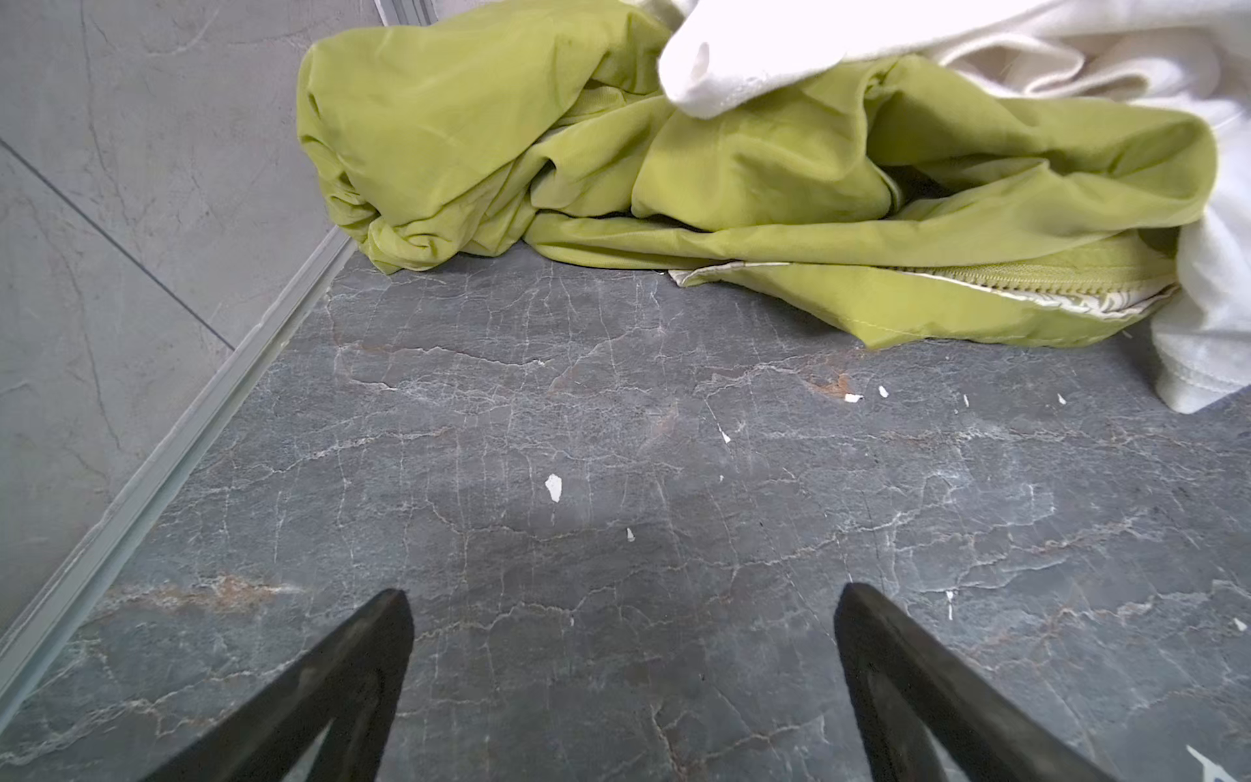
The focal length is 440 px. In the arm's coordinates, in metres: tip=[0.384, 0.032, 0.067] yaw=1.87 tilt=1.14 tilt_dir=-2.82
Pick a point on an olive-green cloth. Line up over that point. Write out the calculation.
Olive-green cloth: at (488, 128)
Spot straight below the gripper: (628, 665)
Gap right in the picture ≈ -0.047 m
Gap up in the picture ≈ 0.150 m
Picture right, in the arm's axes = (cos(yaw), sin(yaw)) = (cos(1.87), sin(1.87)) = (-0.295, 0.956)
Picture up, in the arm's axes = (-sin(yaw), cos(yaw)) = (-0.956, -0.295)
Move = gap right × picture right + gap up × picture up = -0.047 × (-0.295, 0.956) + 0.150 × (-0.956, -0.295) = (-0.130, -0.089) m
Target = tip + move = (0.384, 0.032) + (-0.130, -0.089) = (0.254, -0.057) m
Length of the move = √((-0.130)² + (-0.089)²) = 0.158 m
Lined up already (within 0.02 m)? 0.158 ≥ 0.02, so no
